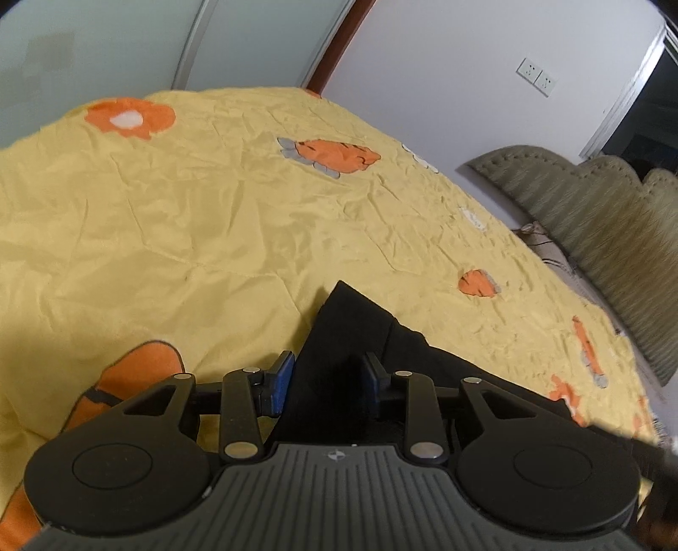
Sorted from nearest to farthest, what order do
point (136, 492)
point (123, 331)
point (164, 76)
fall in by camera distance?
point (136, 492) < point (123, 331) < point (164, 76)

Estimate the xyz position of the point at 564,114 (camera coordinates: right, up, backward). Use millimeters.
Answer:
(999, 745, -962)

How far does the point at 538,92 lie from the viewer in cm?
96.6

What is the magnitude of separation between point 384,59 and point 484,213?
3.252ft

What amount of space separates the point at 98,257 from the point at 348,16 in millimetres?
1469

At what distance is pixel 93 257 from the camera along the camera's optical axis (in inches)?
5.78

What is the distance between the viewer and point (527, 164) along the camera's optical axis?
1105 mm

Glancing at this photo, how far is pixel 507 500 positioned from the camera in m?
0.042

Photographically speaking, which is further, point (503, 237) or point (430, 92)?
point (430, 92)

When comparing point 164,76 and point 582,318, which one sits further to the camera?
point 582,318

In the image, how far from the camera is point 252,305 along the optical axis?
19.0 cm

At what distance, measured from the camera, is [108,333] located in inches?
4.96

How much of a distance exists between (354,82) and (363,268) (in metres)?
1.334

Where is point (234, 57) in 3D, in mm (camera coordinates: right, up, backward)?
(-286, 641, -690)

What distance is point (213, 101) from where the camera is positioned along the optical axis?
35.1cm

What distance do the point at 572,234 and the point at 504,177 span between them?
0.433 m

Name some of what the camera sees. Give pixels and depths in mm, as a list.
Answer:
- yellow bedspread (191, 221): 208 mm
- padded olive headboard (601, 212): 1046 mm

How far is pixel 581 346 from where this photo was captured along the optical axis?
0.453 meters
